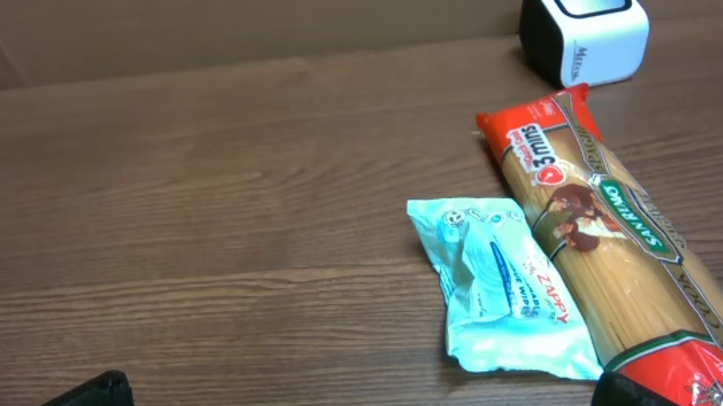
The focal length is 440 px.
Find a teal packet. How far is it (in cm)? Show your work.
Position in the image: (517, 327)
Endpoints: (447, 305), (558, 274)
Size in pixels = √((558 - 447)² + (305 - 274)²) = 115 px
Physical size ≈ 6.5 cm
Depth = focal length · physical size / size in pixels = 440 · 6.5 / 115 = 24.9 cm
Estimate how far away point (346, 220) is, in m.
0.34
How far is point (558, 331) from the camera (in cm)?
23.2
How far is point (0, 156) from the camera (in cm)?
47.2
